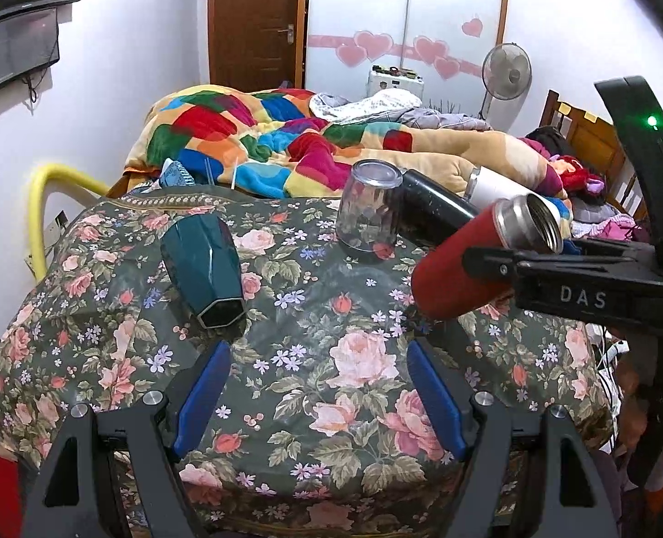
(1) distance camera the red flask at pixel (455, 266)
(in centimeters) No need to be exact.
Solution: 17
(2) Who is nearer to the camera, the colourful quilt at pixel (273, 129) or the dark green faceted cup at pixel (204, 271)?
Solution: dark green faceted cup
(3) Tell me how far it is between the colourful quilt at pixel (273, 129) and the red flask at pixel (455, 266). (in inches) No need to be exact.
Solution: 32
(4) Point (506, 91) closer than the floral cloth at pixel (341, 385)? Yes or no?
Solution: No.
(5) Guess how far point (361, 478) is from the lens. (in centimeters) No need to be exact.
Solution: 16
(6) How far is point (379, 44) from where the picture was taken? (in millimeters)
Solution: 1540
